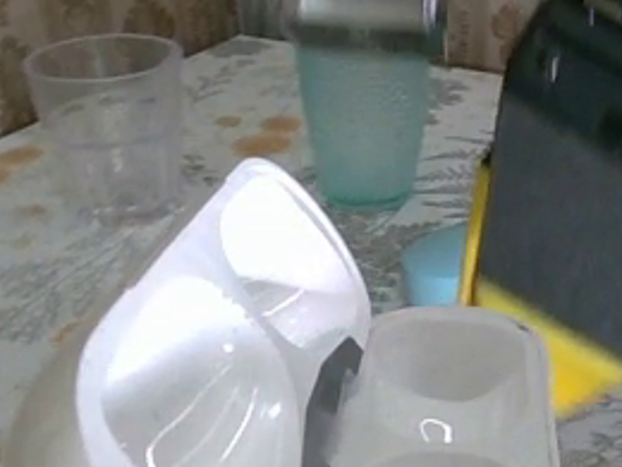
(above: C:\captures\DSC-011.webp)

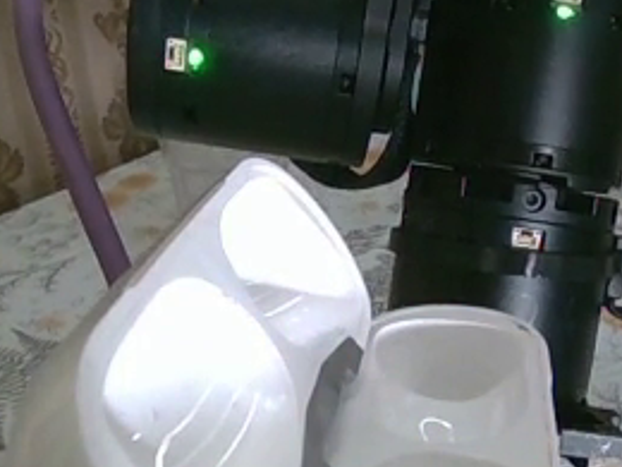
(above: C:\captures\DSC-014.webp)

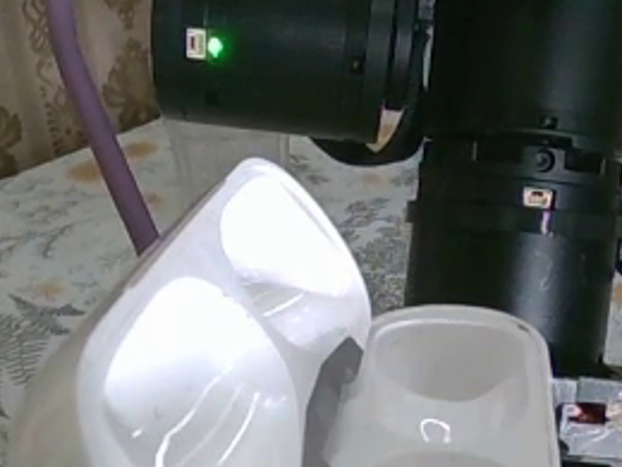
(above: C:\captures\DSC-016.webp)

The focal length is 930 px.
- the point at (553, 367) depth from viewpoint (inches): 8.9
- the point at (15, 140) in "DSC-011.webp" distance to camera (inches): 26.6
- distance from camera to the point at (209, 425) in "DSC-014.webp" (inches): 2.6
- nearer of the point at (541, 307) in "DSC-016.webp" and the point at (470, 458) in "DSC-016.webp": point at (470, 458) in "DSC-016.webp"
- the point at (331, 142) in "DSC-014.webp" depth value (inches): 9.0
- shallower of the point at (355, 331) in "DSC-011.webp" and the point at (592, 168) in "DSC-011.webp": point at (355, 331) in "DSC-011.webp"
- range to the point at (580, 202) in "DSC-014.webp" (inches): 8.8
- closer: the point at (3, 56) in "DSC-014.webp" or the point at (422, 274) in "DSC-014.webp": point at (422, 274) in "DSC-014.webp"
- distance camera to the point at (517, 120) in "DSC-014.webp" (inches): 8.6
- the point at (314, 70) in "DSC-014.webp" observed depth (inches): 8.6
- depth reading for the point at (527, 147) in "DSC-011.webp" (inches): 6.9
